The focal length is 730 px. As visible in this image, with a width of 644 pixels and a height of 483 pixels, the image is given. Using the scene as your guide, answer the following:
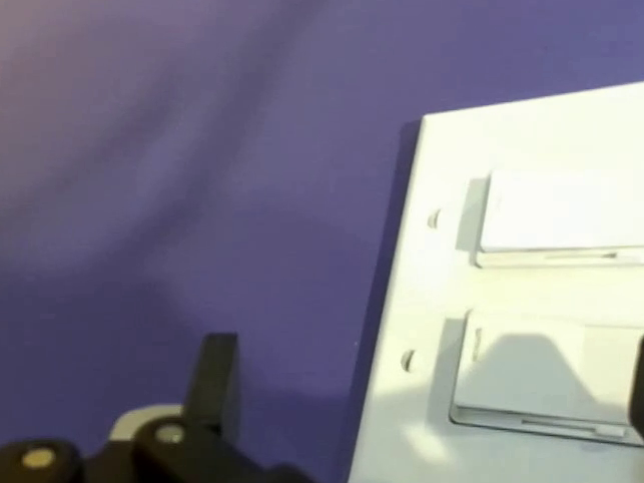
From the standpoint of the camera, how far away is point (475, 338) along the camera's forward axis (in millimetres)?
204

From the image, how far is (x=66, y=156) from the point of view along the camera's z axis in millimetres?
403

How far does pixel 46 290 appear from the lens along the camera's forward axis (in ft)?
1.166

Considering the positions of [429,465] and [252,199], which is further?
[252,199]

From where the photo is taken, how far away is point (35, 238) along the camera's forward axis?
0.384 metres

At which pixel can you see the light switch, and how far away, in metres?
(537,375), 0.191 metres

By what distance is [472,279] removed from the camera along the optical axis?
0.710 ft

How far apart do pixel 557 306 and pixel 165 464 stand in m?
0.128

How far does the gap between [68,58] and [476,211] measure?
32.7 cm

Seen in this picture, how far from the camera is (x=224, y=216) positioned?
0.981ft

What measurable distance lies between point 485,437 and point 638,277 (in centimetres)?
5.7

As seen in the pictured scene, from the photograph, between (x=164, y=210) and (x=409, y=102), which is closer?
(x=409, y=102)

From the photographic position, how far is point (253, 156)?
1.002 feet

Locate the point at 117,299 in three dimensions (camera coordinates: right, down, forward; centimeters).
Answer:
(-8.9, 2.5, 31.8)

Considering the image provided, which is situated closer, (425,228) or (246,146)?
(425,228)

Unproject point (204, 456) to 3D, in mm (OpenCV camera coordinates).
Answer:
(-17, 32, 107)

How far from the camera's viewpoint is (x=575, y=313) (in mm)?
195

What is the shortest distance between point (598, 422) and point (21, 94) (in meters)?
0.423
